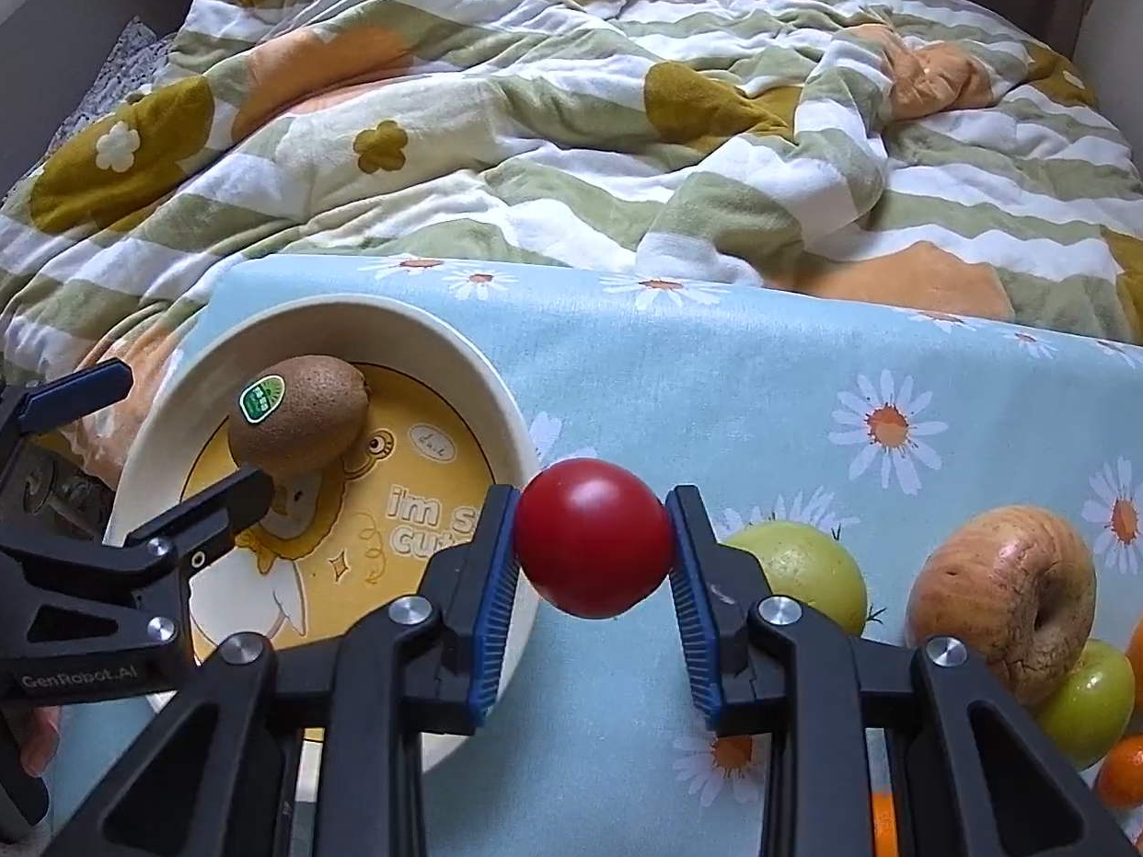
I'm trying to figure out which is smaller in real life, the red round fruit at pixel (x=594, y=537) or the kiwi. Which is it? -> red round fruit
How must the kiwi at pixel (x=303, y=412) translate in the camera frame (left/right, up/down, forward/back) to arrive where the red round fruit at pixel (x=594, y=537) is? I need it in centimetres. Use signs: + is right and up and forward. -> [+10.8, -1.2, -9.5]
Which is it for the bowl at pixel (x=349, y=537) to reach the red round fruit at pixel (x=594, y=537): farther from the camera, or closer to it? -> closer
